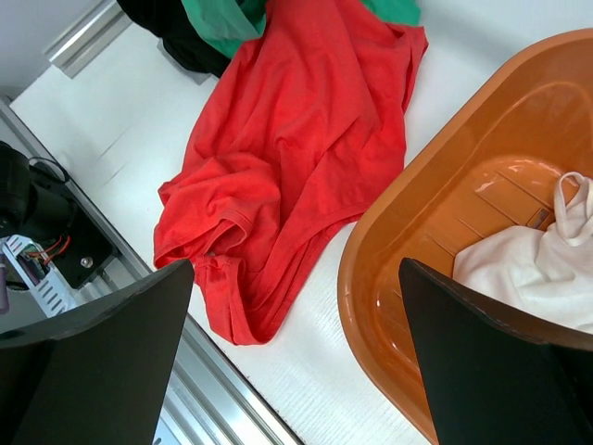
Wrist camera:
Using depth, how far is the white cloth at 533,269 from the point at 32,152? Round it. Spell it out. -> Sixty-four centimetres
depth from camera for the white cloth at 533,269
Round it. Spell it out. -> Thirty centimetres
Please determine how far apart the point at 245,220 and the point at 138,18 are. Round it. Spell it out. -> Twenty-seven centimetres
